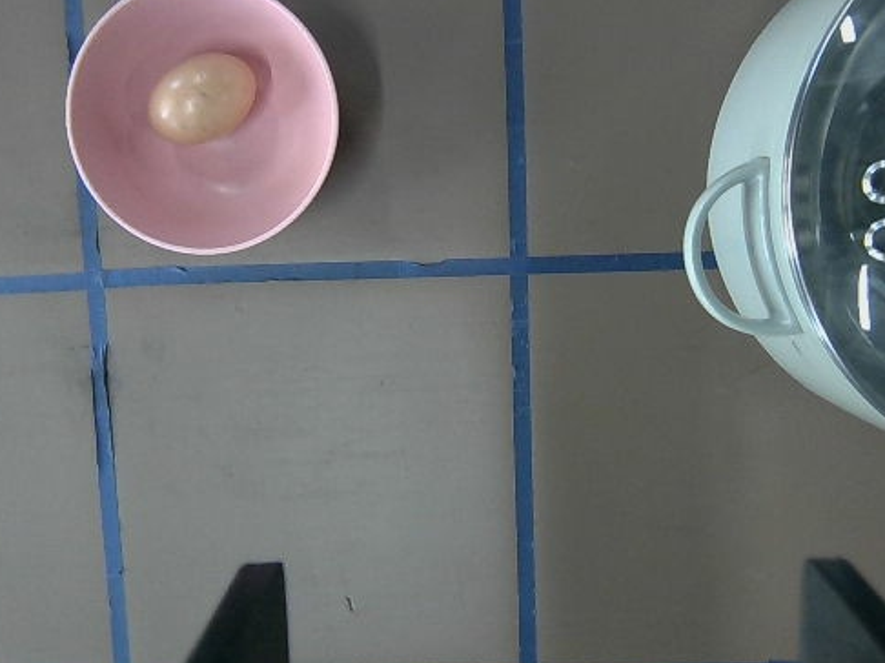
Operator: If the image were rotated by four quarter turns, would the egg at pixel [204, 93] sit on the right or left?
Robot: left
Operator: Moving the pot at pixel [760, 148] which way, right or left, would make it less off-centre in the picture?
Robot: left
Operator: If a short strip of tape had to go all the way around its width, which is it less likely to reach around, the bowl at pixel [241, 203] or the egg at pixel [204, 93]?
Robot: the bowl
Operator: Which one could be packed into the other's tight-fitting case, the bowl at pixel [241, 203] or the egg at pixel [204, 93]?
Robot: the egg
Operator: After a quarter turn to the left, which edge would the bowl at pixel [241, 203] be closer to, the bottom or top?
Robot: bottom
